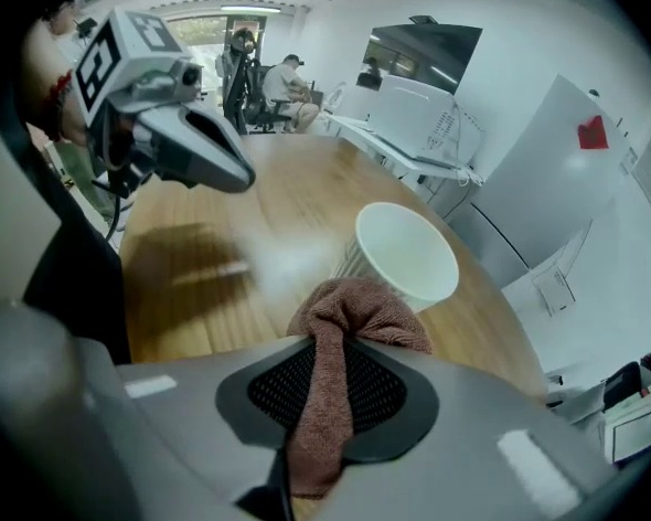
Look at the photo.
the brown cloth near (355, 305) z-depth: 11.0cm
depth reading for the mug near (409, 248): 14.3cm
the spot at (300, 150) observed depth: 38.5cm
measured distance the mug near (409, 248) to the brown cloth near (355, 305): 7.8cm
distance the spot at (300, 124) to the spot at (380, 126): 177.1cm
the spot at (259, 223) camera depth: 21.5cm
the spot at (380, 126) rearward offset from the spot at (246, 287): 36.4cm
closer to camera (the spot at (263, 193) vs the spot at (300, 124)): The spot at (263, 193)
